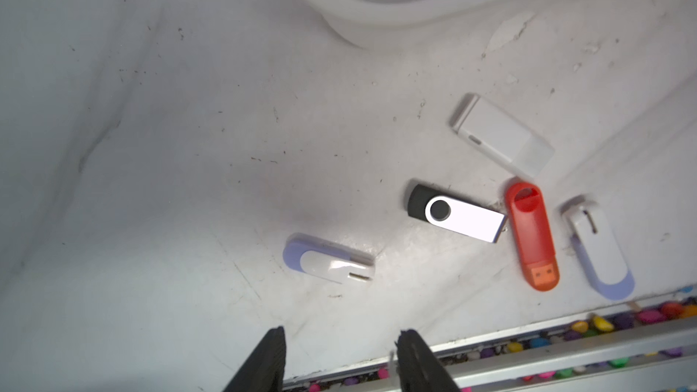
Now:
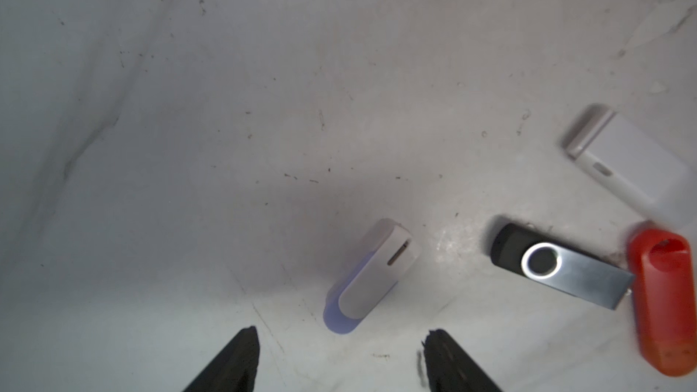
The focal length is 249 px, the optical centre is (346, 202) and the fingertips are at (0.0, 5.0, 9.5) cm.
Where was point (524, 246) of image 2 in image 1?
[426, 200]
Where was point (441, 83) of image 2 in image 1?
[360, 82]
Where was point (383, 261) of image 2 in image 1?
[332, 220]
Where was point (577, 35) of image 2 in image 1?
[452, 44]
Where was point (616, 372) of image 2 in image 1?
[509, 294]
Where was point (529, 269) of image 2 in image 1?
[431, 217]
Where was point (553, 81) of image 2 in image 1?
[438, 77]
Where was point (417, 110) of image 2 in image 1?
[345, 103]
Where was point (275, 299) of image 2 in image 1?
[251, 256]
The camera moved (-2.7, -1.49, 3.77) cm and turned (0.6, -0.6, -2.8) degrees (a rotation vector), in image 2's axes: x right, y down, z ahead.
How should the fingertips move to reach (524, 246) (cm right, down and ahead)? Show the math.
In image 1: (426, 200)
Lens distortion: small
With the camera's turn undone = (426, 200) rotated by (-0.6, 0.6, 2.8) degrees = (429, 207)
Disparity in x = 429 - 524 = -95 px
Pixels from centre = 429 - 346 = 83 px
Depth = (focal length * move right - pixels from centre * move ahead) / disparity = (249 * (-2.7) - 83 * 3.77) / (-95) = (-672.3 - 312.91) / (-95) = -985.21 / (-95) = 10.4 cm
Right of the camera ≈ 7.5 cm
Down from the camera ≈ 1.7 cm
Offset = (right, down, depth) - fingertips = (7.5, 1.7, 10.4) - (0.0, 5.0, 9.5) = (7.5, -3.3, 0.9) cm
Between the fingers? no
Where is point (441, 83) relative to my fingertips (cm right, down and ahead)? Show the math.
In image 1: (360, 82)
Lens distortion: small
With the camera's turn undone = (360, 82) rotated by (-0.6, 0.6, 2.8) degrees = (368, 86)
Disparity in x = 368 - 441 = -73 px
Pixels from centre = 368 - 346 = 22 px
Depth = (focal length * move right - pixels from centre * move ahead) / disparity = (249 * (-2.7) - 22 * 3.77) / (-73) = (-672.3 - 82.94) / (-73) = -755.24 / (-73) = 10.3 cm
Right of the camera ≈ 4.0 cm
Down from the camera ≈ -4.6 cm
Offset = (right, down, depth) - fingertips = (4.0, -4.6, 10.3) - (0.0, 5.0, 9.5) = (4.0, -9.6, 0.8) cm
Between the fingers? no
